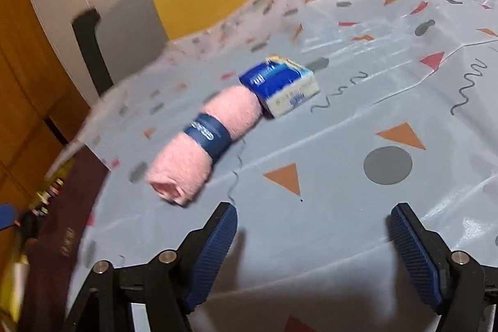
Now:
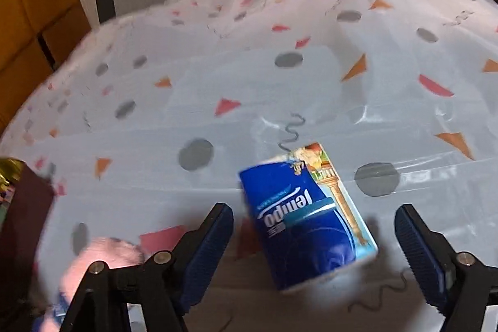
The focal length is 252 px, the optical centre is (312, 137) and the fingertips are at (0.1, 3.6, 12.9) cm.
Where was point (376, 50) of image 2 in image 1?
[309, 20]
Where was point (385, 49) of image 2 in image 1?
[315, 18]
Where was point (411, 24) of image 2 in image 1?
[332, 2]
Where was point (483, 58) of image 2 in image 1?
out of view
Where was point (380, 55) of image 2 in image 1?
[311, 21]
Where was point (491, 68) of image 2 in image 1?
[390, 1]
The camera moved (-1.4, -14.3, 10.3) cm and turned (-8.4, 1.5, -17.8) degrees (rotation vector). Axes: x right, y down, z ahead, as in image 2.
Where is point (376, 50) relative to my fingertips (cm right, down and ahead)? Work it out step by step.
Same point in image 1: (309, 20)
Lens distortion: too large to triangulate
Depth by eye ≈ 23.7 cm
Right of the camera ≈ 6.4 cm
Down from the camera ≈ -8.7 cm
From the fingertips = (right, down, depth) − fingertips = (6.4, -8.7, 23.7) − (0.1, 3.6, 12.9) = (6.3, -12.3, 10.8) cm
Between the fingers? no
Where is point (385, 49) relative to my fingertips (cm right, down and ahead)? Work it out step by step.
Same point in image 1: (315, 18)
Lens distortion: too large to triangulate
Depth by eye ≈ 24.0 cm
Right of the camera ≈ 7.5 cm
Down from the camera ≈ -9.1 cm
From the fingertips = (right, down, depth) − fingertips = (7.5, -9.1, 24.0) − (0.1, 3.6, 12.9) = (7.4, -12.7, 11.1) cm
Between the fingers? no
